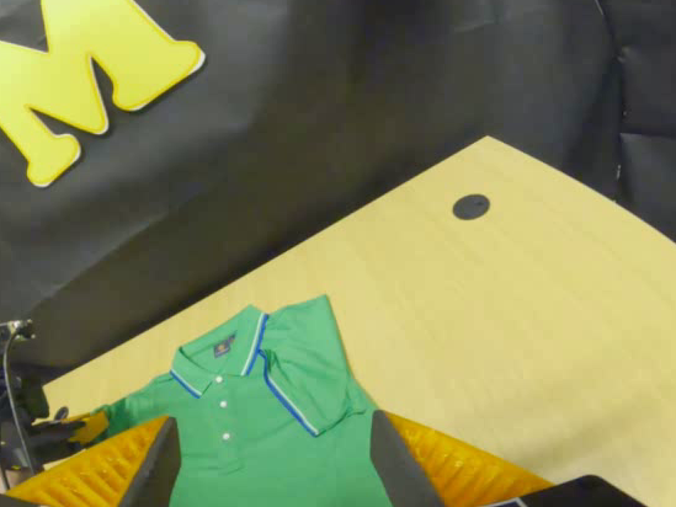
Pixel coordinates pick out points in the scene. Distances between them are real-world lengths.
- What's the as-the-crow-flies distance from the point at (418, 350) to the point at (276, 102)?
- 420 mm.
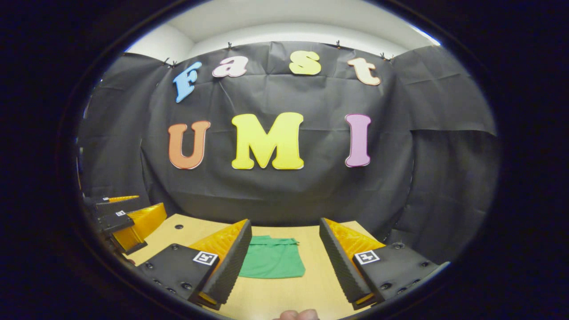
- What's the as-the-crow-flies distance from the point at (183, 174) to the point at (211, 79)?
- 661 mm.
